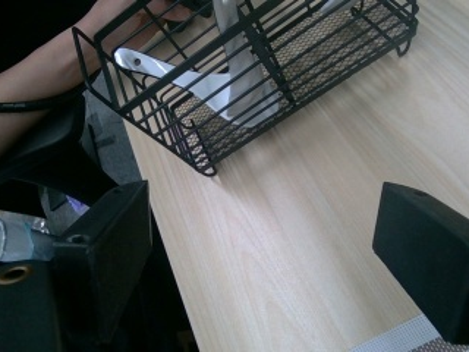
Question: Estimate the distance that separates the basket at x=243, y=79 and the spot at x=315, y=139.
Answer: 85 millimetres

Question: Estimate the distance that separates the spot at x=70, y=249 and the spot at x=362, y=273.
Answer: 207 millimetres

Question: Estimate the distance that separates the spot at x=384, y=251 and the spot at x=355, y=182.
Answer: 156 millimetres

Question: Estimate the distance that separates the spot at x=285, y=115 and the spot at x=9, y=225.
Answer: 1152 millimetres

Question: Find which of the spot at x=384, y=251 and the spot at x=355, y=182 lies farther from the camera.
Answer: The spot at x=355, y=182

